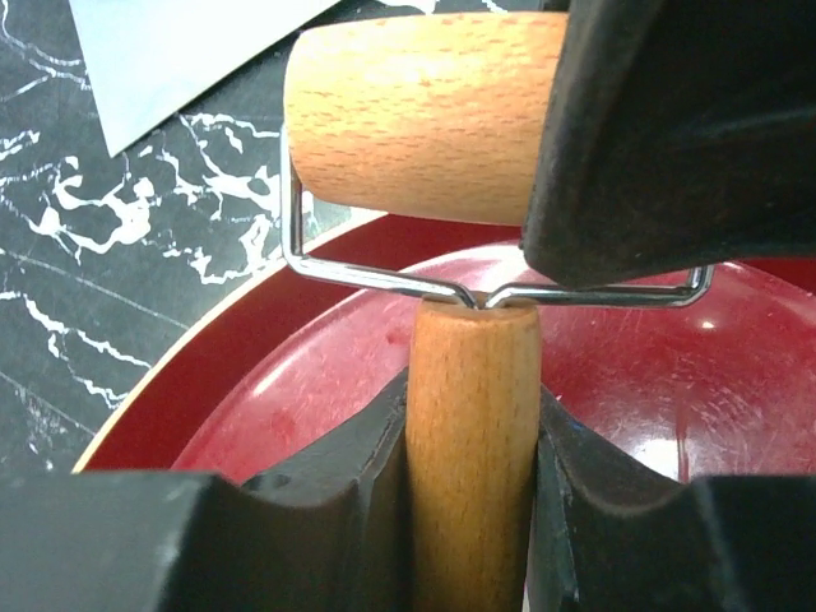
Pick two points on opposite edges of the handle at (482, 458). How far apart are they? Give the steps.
True size ~ 2.0 cm
Endpoints: (408, 455), (533, 461)
Size in the image = sqrt((533 - 408)**2 + (461 - 455)**2) = 125 px
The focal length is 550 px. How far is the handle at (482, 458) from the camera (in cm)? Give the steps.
Depth = focal length * true size / size in the image = 550 * 2.0 / 125 = 8.8 cm
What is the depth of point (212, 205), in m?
0.192
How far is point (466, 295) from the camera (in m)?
0.092
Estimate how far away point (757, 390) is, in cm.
16.6
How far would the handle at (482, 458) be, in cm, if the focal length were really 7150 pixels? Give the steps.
Depth = focal length * true size / size in the image = 7150 * 2.0 / 125 = 114.4 cm
